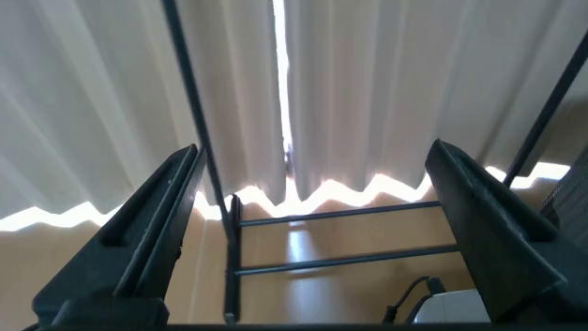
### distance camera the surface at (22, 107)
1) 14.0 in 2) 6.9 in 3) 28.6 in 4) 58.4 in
3

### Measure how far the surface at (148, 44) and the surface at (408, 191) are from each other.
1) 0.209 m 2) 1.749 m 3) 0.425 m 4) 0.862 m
4

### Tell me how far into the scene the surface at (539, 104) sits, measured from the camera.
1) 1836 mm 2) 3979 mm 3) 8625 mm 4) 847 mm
4

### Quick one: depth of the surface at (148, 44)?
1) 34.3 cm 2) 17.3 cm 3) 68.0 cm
3

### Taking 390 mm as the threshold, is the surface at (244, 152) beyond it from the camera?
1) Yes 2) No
1

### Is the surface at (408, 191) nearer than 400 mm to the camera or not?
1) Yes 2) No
2

